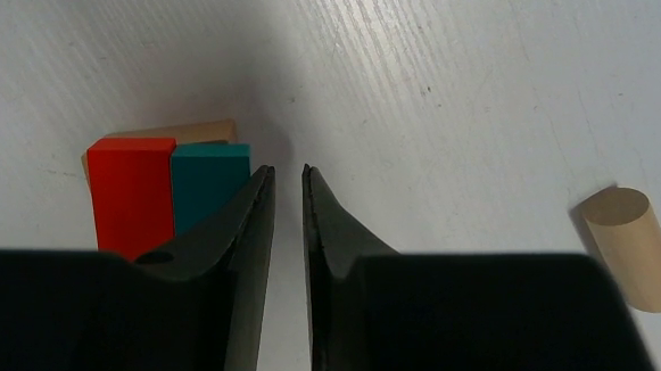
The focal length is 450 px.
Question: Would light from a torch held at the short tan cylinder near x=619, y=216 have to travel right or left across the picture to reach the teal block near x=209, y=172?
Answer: left

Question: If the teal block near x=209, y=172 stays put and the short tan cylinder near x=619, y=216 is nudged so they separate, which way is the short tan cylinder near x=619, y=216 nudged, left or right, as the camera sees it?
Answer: right

